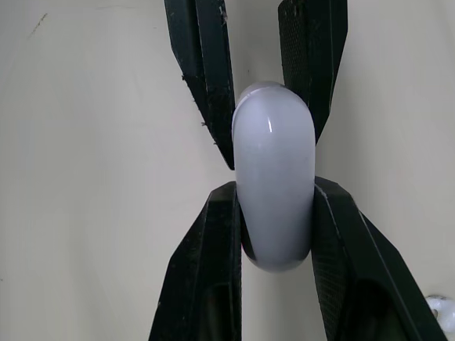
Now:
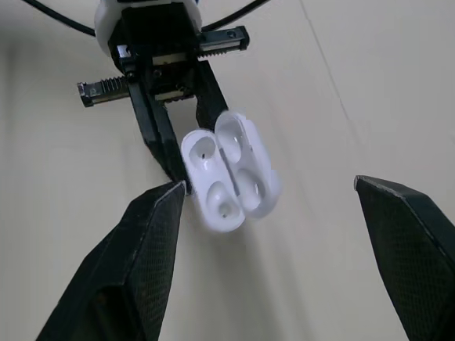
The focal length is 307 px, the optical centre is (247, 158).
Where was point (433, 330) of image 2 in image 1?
on the gripper
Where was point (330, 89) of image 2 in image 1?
out of view
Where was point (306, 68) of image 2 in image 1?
out of view
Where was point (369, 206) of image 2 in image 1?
on the gripper
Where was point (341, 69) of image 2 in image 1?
out of view
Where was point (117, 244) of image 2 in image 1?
on the gripper
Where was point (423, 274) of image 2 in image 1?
on the gripper
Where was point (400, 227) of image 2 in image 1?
on the gripper
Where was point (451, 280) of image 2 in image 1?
on the gripper
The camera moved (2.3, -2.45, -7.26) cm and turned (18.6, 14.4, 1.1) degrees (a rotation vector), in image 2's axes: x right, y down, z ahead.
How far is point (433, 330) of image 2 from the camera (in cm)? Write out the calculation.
Match in image 1: it moves with the camera, so can't triangulate
Depth ~ 6.3 cm
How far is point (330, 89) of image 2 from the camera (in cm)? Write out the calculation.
Match in image 1: out of view, so can't triangulate
Depth ~ 36.6 cm
